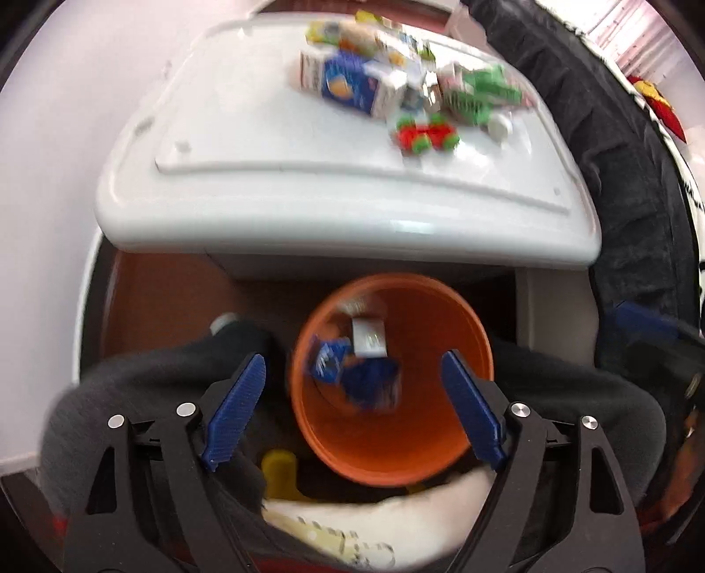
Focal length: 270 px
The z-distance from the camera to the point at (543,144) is 31.1 centimeters.
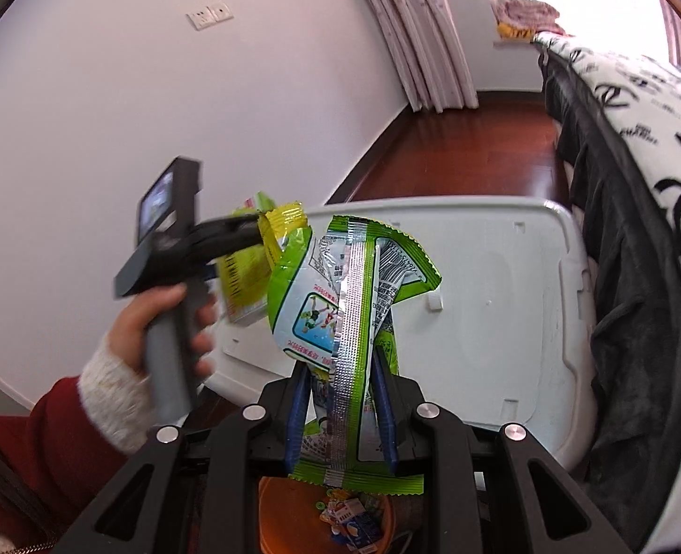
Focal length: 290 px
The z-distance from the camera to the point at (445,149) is 133.6 centimeters.
